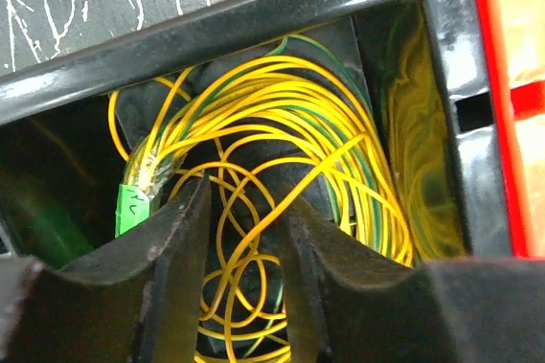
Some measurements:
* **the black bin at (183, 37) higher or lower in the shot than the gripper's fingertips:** higher
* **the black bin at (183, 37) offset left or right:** 1.0 centimeters to the left
